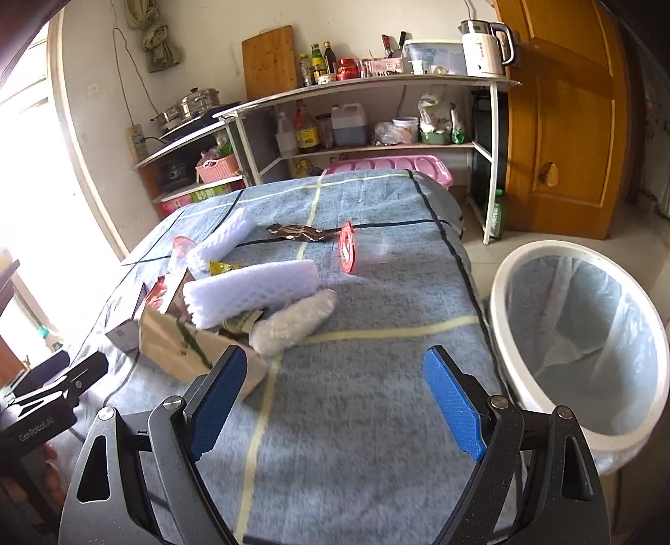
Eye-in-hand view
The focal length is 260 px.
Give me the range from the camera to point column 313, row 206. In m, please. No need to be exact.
Maybe 0.37 meters.
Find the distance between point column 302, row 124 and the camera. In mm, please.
1081 millimeters from the camera.
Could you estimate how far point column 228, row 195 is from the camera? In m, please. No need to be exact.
0.49 meters, roughly.
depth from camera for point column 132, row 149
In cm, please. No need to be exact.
It's roughly 96 centimeters from the lens.
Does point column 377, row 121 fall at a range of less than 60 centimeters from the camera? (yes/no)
no
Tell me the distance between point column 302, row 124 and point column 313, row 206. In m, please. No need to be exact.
I'd say 0.97 meters.
